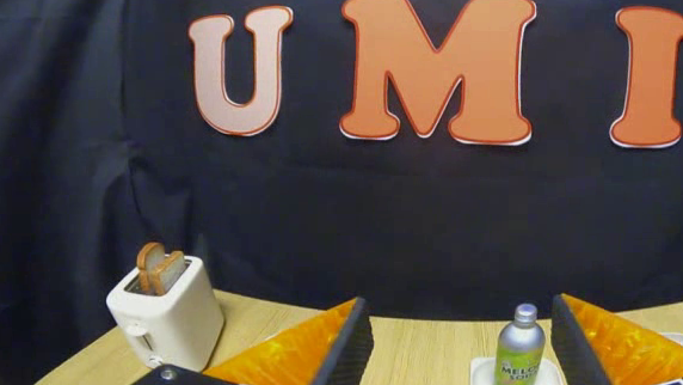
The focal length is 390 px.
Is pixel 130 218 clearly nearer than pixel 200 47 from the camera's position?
No

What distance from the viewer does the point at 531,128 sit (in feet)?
2.06

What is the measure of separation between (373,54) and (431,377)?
26.07 inches

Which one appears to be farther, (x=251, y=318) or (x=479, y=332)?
(x=251, y=318)

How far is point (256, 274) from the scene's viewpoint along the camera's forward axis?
0.99 m

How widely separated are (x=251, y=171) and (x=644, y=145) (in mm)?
832

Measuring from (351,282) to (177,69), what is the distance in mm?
739

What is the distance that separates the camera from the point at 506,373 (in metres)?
0.44

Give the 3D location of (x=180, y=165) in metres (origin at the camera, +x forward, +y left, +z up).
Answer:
(1.002, 0.443, 0.067)

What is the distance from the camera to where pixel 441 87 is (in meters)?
0.67

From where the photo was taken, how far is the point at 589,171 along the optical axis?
60.5cm

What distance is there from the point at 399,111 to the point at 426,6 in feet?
0.78

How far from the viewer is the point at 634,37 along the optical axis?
1.638 ft

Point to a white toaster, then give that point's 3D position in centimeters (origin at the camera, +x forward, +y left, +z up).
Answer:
[166,317], at (51.5, 27.4, -21.4)

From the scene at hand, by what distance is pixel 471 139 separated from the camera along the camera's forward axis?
2.216ft

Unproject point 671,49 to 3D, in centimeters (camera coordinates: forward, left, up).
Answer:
(47.4, -58.3, 29.1)

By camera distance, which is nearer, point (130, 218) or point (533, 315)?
point (533, 315)

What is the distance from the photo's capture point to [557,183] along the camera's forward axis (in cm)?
63.5
